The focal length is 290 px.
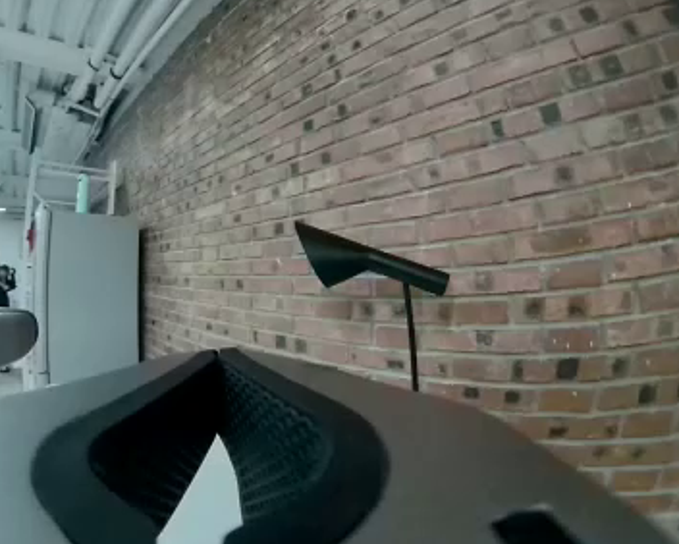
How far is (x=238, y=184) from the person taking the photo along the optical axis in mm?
971

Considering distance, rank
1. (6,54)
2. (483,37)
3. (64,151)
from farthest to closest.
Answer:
(64,151) > (6,54) > (483,37)

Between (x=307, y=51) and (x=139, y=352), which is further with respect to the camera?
(x=139, y=352)

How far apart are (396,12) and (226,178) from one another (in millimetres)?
798

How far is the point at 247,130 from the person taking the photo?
3.057 feet

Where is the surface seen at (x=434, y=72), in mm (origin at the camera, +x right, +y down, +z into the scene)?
(259, -447, 617)

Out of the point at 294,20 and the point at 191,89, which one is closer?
the point at 294,20

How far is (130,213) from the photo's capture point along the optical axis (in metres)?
1.505

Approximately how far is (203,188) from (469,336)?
1.047m

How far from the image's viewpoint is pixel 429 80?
0.628 metres

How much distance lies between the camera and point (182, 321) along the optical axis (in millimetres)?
1186

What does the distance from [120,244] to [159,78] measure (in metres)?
1.116

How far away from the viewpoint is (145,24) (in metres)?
0.888

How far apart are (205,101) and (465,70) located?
1.055 m

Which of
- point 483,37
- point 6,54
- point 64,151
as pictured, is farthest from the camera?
point 64,151

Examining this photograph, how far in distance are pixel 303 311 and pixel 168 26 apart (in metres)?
1.507

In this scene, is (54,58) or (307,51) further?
(54,58)

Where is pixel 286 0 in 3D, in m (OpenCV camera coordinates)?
(-0.115, -0.988, 0.789)

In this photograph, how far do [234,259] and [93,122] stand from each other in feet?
6.602

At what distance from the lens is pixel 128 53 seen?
3.357ft

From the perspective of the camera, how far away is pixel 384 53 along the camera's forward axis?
66.4 centimetres

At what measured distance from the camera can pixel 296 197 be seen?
33.46 inches

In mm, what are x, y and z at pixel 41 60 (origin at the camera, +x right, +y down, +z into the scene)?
(-1880, -1356, 894)
